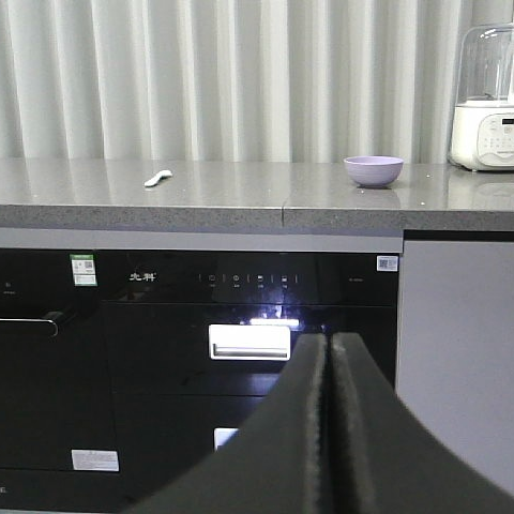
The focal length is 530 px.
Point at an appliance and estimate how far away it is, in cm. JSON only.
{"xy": [496, 107], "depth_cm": 134.6}
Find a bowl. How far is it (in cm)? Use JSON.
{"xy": [369, 170], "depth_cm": 114.0}
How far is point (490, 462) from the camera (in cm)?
113.9
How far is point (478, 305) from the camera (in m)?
1.035
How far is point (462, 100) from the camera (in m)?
1.492
